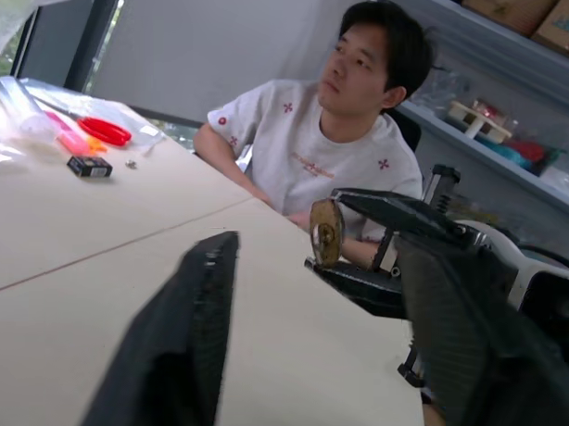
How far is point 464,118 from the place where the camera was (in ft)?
4.918

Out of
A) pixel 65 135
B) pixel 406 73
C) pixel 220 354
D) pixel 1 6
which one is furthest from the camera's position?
pixel 406 73

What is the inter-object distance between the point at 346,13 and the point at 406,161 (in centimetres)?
36.1

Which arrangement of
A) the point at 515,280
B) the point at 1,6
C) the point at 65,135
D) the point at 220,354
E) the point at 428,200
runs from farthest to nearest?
the point at 65,135 > the point at 1,6 > the point at 428,200 > the point at 515,280 > the point at 220,354

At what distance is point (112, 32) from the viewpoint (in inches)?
38.29

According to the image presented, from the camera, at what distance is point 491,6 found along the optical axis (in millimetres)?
1316

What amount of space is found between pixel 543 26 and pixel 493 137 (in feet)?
1.316

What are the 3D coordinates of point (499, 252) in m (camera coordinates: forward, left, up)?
(0.154, -0.091, -0.017)

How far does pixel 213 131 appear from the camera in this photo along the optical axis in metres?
0.967

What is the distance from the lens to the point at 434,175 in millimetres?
184

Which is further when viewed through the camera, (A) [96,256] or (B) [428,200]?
(A) [96,256]

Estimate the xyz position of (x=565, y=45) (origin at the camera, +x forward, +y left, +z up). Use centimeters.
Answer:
(123.8, -95.5, 56.9)

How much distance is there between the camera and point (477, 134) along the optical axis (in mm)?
1478

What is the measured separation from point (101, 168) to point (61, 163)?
4.6 cm

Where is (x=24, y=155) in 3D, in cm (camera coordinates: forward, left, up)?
(42.0, 30.3, 6.7)

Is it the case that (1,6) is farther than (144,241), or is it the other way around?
(144,241)

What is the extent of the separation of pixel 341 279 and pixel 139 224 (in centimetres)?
34.6

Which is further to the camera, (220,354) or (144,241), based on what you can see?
(144,241)

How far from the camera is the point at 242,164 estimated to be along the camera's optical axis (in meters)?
0.975

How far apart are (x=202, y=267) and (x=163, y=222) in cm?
41.4

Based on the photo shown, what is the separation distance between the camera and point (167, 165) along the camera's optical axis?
25.44 inches

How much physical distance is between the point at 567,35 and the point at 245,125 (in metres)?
1.157

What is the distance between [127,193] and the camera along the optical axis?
1.594 feet
